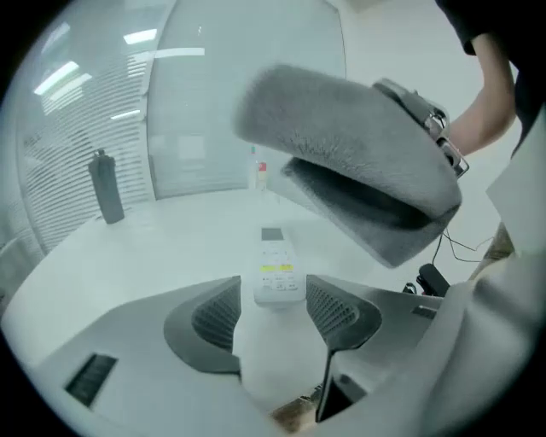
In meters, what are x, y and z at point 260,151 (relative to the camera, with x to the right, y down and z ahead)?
(-0.045, -0.231, 0.415)

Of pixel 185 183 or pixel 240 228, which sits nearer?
pixel 240 228

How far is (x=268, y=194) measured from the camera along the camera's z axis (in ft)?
1.63

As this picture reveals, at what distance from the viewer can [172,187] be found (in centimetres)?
44.2

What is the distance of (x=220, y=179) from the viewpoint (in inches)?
20.93

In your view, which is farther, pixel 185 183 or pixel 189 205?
pixel 185 183

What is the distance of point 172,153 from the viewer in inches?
15.44

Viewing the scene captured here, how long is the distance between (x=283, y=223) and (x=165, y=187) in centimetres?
50.1

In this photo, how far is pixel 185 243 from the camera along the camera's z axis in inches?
7.92

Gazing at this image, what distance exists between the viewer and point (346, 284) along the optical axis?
70mm

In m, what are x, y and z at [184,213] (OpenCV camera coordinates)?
(-0.248, -0.012, 0.317)

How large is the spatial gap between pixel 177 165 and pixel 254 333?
1.907ft

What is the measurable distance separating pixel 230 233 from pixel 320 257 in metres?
0.17

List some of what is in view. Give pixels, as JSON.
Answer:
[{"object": "folded grey cloth", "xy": [349, 162]}, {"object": "white remote control", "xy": [277, 267]}, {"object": "white table", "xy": [127, 257]}, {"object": "black bottle", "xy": [107, 186]}]

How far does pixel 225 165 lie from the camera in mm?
518

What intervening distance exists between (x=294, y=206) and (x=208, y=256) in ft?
0.92

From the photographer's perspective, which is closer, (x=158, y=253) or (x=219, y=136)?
(x=158, y=253)

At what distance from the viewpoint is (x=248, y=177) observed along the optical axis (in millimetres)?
463
